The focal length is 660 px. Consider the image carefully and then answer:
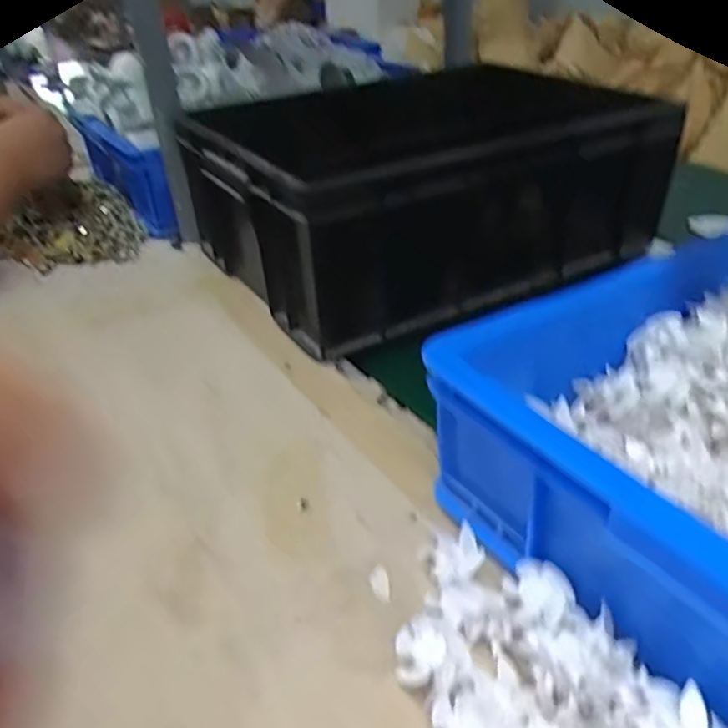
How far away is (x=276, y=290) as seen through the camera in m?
0.657

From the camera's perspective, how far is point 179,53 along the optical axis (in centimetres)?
92.4

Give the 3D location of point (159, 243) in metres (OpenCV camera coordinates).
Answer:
(-0.270, -0.160, 0.875)

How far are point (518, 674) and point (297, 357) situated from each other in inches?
14.04

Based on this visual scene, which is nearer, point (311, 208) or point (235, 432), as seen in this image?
point (311, 208)

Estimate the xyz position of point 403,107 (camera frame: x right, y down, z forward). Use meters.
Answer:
(0.062, -0.402, 1.034)

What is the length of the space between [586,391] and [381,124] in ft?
2.323

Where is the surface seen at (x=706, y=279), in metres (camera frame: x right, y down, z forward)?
(0.267, -0.066, 0.515)

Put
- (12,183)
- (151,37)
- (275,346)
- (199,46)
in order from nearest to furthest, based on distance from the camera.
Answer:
(275,346)
(151,37)
(12,183)
(199,46)

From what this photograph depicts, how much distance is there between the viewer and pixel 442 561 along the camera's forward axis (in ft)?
1.348

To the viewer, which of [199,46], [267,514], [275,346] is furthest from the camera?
[199,46]

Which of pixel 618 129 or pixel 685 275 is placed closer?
pixel 685 275

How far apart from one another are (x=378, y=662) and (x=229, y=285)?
1.678ft

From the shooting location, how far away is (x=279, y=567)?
41.4 centimetres

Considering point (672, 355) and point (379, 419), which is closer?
point (672, 355)

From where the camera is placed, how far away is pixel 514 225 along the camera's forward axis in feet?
2.172

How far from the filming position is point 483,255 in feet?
2.144

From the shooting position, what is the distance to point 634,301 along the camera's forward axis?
1.650ft

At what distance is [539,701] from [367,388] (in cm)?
29.4

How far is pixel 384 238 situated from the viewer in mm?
579

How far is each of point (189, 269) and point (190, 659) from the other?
54.3 centimetres

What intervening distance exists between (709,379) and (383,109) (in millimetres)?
726

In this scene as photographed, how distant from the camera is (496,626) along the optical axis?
356 mm
